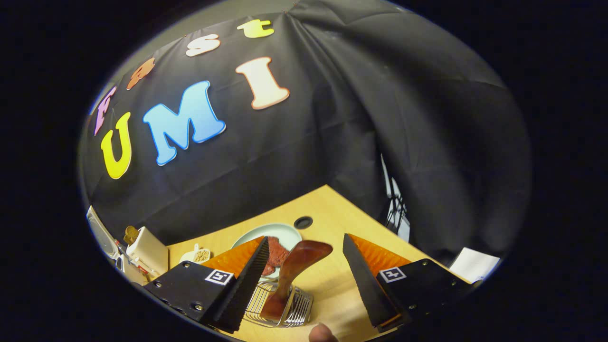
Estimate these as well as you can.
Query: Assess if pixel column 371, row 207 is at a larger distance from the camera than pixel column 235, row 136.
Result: yes
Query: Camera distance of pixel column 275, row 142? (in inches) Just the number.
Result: 22.7
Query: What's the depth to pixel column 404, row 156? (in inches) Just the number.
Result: 16.9
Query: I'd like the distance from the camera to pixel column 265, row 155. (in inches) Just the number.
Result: 22.6
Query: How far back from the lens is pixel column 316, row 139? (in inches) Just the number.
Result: 24.7
